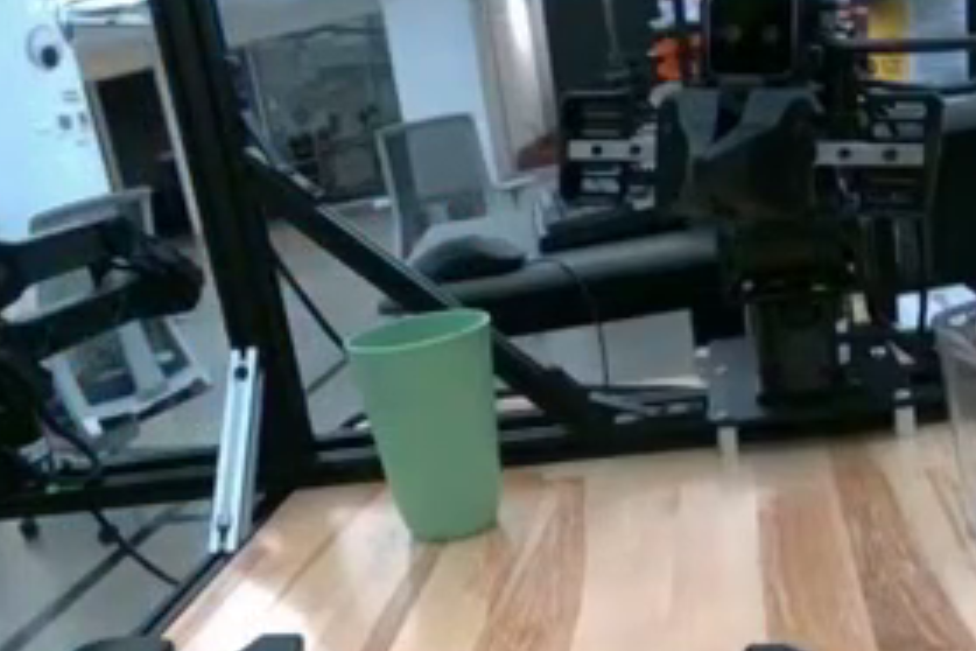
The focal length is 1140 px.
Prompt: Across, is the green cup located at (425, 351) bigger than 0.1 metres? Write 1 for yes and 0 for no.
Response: 0

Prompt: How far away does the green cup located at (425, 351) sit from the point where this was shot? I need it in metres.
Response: 0.633 metres

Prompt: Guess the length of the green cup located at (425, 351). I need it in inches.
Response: 5.4 inches

